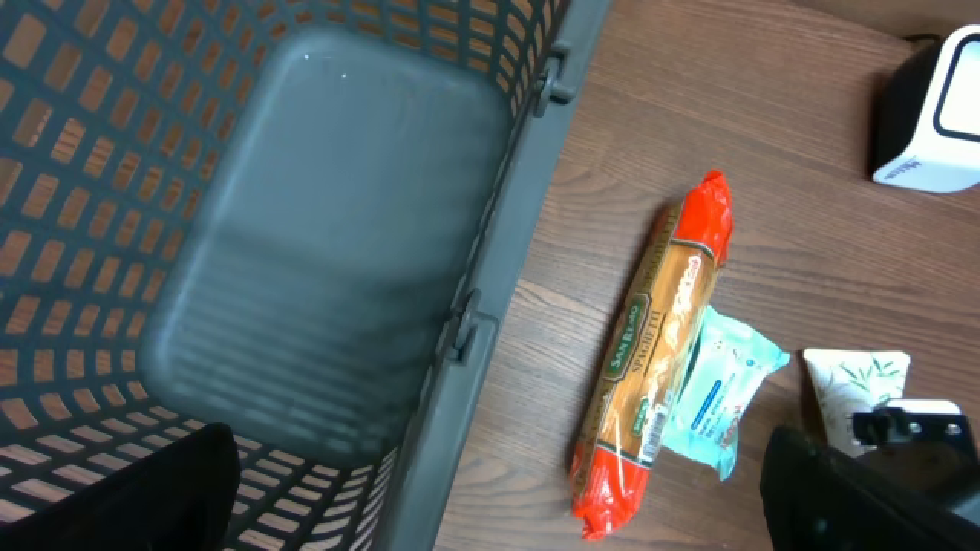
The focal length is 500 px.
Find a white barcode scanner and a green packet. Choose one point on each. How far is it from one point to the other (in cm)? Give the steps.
White barcode scanner: at (927, 132), depth ≈ 42.9 cm
Green packet: at (737, 357), depth ≈ 42.3 cm
Difference across the image ≈ 25.9 cm
Depth difference = 42.9 - 42.3 = 0.6 cm
Straight-line distance = √(difference across the image² + depth difference²) = √(25.9² + 0.6²) = 25.9 cm
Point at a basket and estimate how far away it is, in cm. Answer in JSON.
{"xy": [280, 158], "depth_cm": 44.1}
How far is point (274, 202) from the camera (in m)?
0.435
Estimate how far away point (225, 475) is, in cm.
8.9
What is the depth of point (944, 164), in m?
0.438
